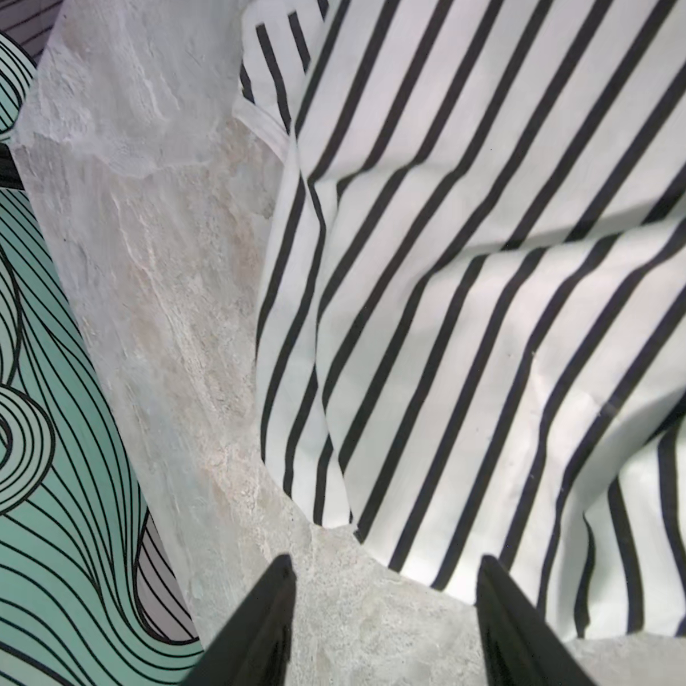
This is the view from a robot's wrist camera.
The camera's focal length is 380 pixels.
Tell me the horizontal and vertical moves to align the end effector with the striped cloth @ column 600, row 332. No need to be exact. Say it as you would aloud. right: eighty-two millimetres, then up: twenty-six millimetres
From the tips of the fingers, how far forward along the approach axis is the striped cloth @ column 600, row 332? No need to be exact. Say it as you would aloud. seventy-three millimetres
